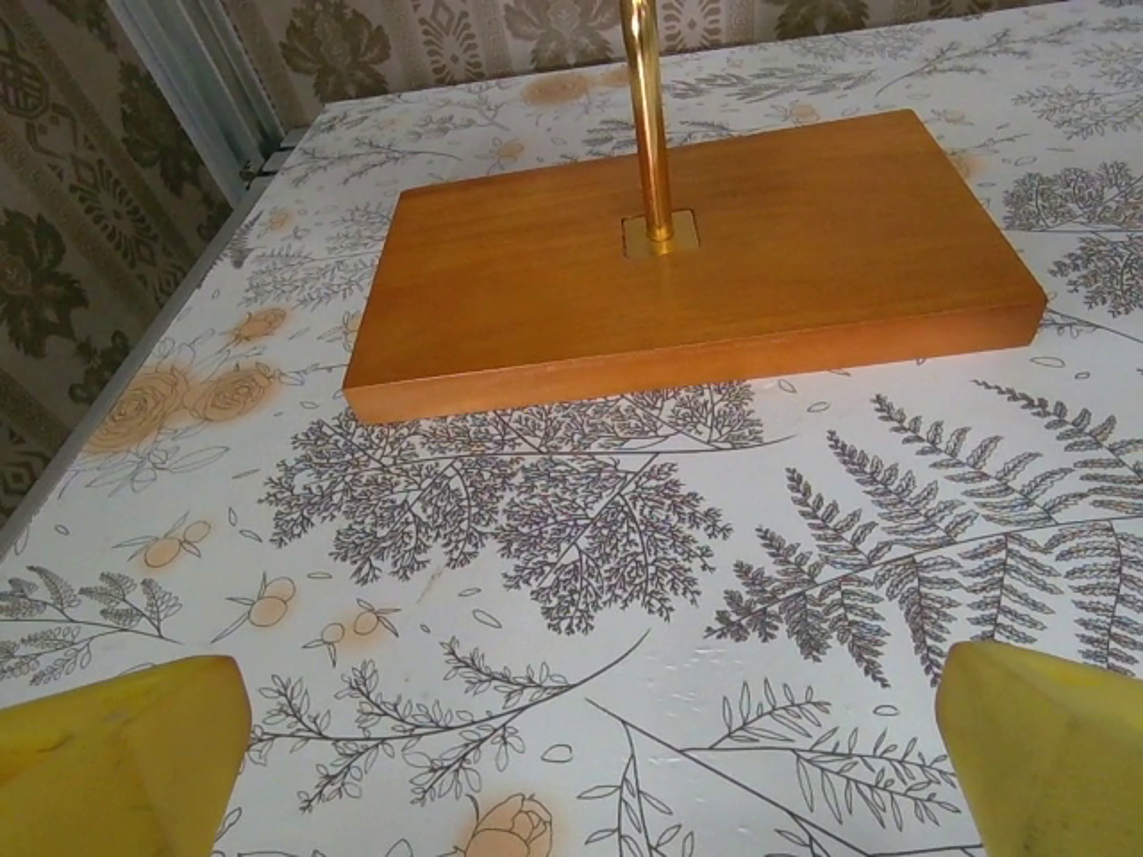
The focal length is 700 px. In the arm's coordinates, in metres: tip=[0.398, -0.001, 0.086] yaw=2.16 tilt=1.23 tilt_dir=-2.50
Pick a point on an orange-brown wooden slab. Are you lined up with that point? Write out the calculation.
Orange-brown wooden slab: pixel (688, 259)
Spot straight below the gripper: (642, 824)
Offset right in the picture ≈ 0.029 m
Offset up in the picture ≈ 0.162 m
Picture right, in the arm's axes = (cos(yaw), sin(yaw)) = (cos(2.16), sin(2.16)) = (-0.556, 0.831)
Picture up, in the arm's axes = (-sin(yaw), cos(yaw)) = (-0.831, -0.556)
Move = offset right · picture right + offset up · picture up = 0.029 · (-0.556, 0.831) + 0.162 · (-0.831, -0.556) = (-0.151, -0.066) m
Target = tip + move = (0.398, -0.001) + (-0.151, -0.066) = (0.247, -0.067) m
Length of the move = √((-0.151)² + (-0.066)²) = 0.165 m
Lined up (within 0.02 m)? 0.165 ≥ 0.02, so no
